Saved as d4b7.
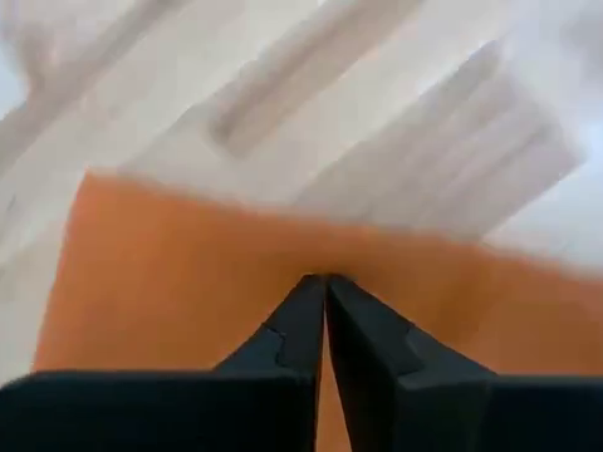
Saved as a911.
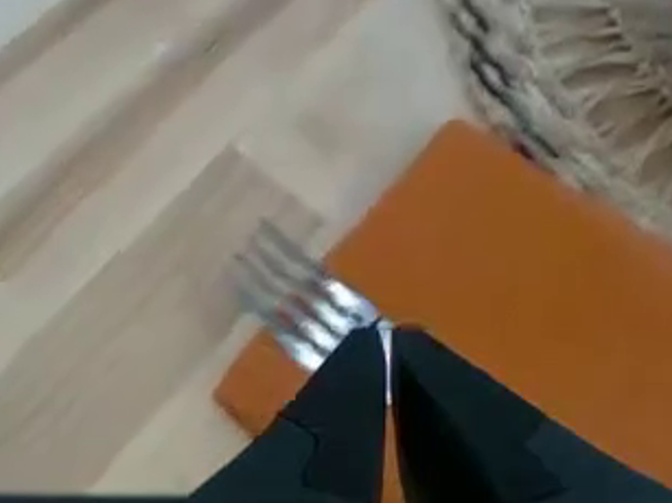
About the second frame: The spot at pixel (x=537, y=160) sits 24.5 cm from the camera.
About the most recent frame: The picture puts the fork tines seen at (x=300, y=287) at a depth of 22.2 cm.
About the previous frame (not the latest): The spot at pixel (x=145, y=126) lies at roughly 13.3 cm from the camera.
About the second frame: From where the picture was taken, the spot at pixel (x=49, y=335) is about 20.8 cm away.
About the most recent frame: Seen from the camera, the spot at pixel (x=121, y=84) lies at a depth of 24.3 cm.
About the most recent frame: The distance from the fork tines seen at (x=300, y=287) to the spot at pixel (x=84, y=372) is 7.0 cm.
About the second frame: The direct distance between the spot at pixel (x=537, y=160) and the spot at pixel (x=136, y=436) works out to 15.7 cm.
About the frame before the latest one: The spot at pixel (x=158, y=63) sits 13.5 cm from the camera.
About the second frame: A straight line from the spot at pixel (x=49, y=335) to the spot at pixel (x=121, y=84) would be 9.1 cm long.
